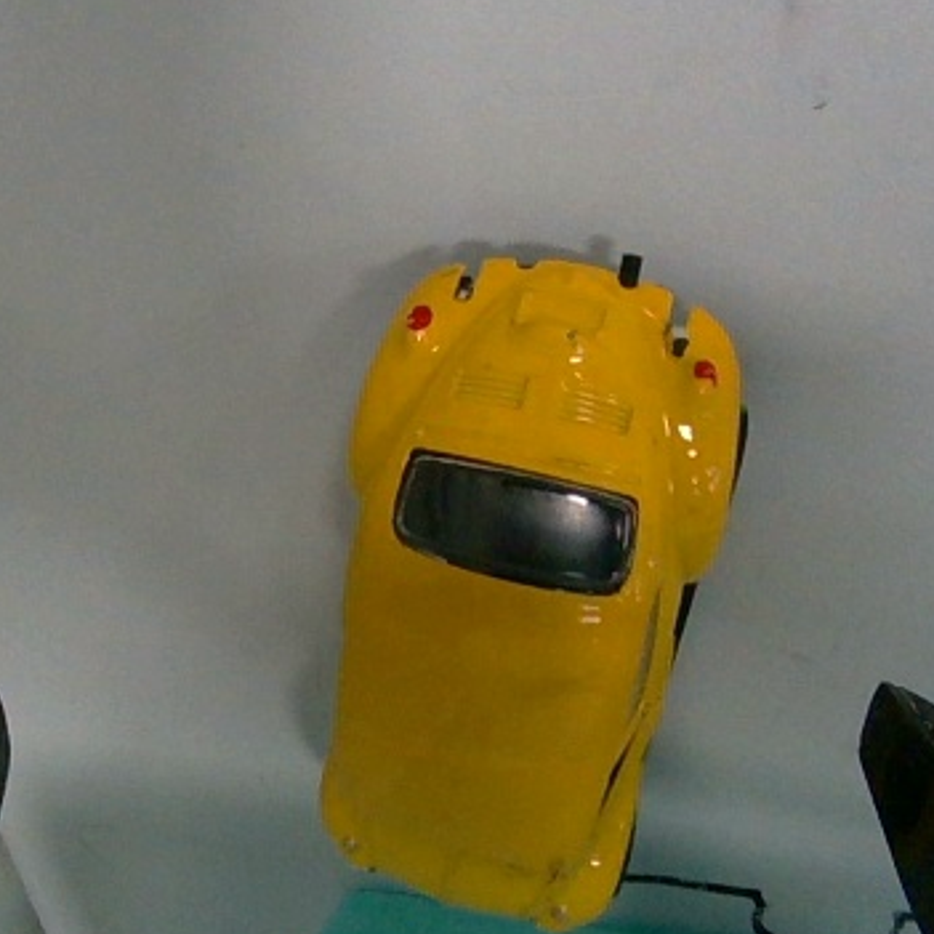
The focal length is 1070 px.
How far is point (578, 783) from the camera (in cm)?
12.5
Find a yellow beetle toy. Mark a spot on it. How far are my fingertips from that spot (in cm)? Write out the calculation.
Where the fingertips would meet: pixel (414, 696), depth ≈ 10.2 cm
Yellow beetle toy: pixel (536, 592), depth ≈ 11.6 cm
Ahead = object depth − fingertip depth = 11.6 − 10.2 = 1.4 cm
Right of the fingertips ≈ 1.5 cm
Down from the fingertips ≈ -0.8 cm
Total distance = √(ahead² + right² + down²) = √(1.4² + 1.5² + (-0.8)²) = 2.2 cm
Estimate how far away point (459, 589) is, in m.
0.120
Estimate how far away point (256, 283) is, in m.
0.151
